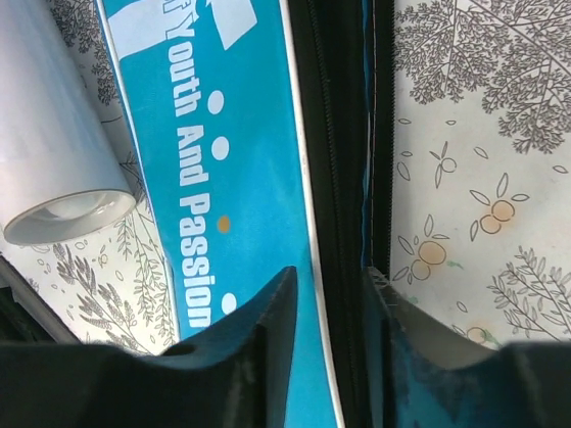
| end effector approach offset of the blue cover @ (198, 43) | 11.1 cm. |
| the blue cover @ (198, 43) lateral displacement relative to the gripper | 6.2 cm left. |
